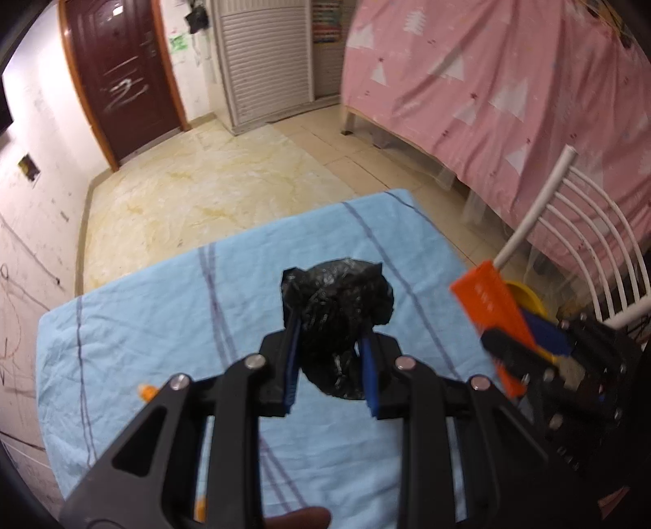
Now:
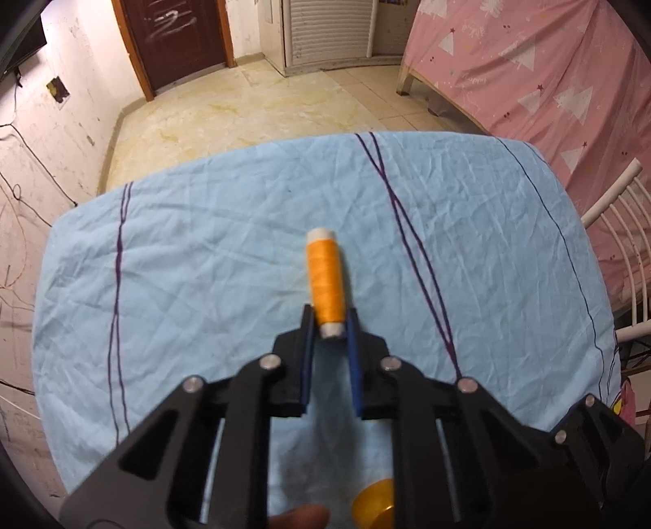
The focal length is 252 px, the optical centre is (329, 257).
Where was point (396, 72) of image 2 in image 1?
[337, 113]
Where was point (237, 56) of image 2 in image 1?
[190, 119]
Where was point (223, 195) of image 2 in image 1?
[124, 311]
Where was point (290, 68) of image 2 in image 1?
[238, 126]
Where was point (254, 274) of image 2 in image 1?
[139, 362]
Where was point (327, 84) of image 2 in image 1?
[274, 137]
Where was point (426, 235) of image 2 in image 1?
[234, 330]
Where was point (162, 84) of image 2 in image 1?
[125, 154]
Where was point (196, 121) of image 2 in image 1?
[157, 191]
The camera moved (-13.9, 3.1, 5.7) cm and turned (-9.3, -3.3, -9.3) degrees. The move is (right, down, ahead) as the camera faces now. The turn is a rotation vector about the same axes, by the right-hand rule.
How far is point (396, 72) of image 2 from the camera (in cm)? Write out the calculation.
Match in image 1: (337, 113)
Lens distortion: too large to triangulate
Estimated depth ≈ 171.1 cm
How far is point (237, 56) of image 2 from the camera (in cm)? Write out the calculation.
Match in image 1: (190, 119)
Lens distortion: too large to triangulate
Estimated depth ≈ 165.8 cm
